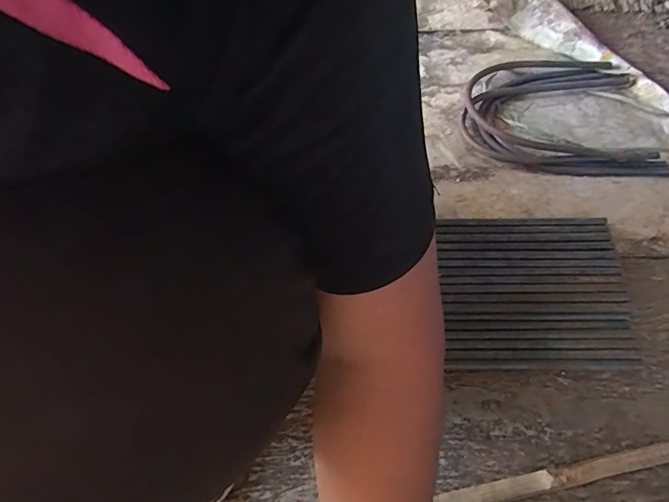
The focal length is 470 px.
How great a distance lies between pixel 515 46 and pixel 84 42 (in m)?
0.848

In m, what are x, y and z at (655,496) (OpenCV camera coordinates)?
(0.316, 0.240, 0.434)

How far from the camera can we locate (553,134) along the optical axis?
685mm

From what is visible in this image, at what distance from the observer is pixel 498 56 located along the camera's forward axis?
815mm

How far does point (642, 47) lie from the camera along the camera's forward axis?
800 millimetres

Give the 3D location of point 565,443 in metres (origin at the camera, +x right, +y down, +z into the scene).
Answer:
(0.242, 0.200, 0.469)

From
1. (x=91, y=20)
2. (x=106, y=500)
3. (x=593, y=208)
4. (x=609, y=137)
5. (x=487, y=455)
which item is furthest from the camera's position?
(x=609, y=137)

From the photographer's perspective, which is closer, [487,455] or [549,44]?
[487,455]

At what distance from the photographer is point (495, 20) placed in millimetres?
863

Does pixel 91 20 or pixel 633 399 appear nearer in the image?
pixel 91 20

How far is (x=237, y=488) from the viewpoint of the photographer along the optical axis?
0.482 meters

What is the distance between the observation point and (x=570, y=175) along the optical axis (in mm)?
655

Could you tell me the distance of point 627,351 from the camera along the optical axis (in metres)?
0.506

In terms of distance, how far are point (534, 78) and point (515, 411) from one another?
544 mm

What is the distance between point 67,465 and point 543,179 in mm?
649

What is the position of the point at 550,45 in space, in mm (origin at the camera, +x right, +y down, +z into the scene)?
(395, -372, 822)

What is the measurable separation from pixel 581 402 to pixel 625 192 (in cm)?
30.9

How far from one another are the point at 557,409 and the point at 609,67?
59.0 centimetres

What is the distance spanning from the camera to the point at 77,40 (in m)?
0.130

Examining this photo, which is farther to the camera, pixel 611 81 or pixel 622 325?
pixel 611 81

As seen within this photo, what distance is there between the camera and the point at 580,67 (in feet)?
2.465

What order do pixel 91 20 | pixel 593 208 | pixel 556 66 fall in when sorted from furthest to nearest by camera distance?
pixel 556 66, pixel 593 208, pixel 91 20

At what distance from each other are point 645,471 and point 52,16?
22.40 inches
